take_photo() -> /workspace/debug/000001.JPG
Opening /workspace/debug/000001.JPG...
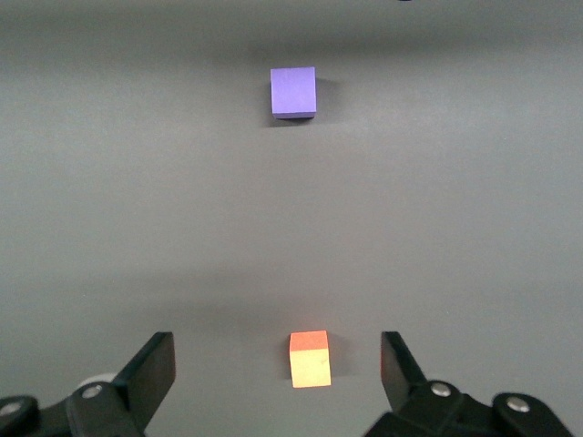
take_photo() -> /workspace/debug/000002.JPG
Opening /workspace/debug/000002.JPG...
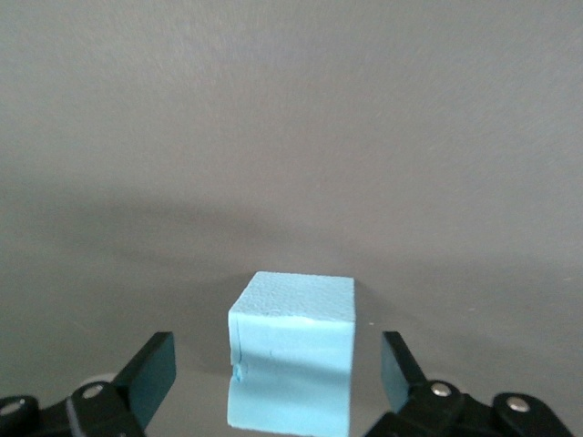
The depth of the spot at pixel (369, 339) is 21.6 centimetres.
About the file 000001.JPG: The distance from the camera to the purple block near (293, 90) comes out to 48.8 centimetres.
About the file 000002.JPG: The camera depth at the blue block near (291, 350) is 15.2 centimetres.
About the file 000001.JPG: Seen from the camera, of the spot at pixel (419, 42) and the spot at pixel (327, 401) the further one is the spot at pixel (327, 401).
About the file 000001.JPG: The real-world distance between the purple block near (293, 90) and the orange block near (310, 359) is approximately 39.6 centimetres.
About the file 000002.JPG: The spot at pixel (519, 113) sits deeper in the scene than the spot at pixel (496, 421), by 9.0 centimetres.
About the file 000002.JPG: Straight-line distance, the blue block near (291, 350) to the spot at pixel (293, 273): 6.6 centimetres.
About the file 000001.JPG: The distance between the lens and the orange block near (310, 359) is 53.7 centimetres.
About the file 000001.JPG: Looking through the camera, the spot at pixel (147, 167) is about 56.2 centimetres away.
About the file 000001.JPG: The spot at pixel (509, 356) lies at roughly 59.1 centimetres from the camera.
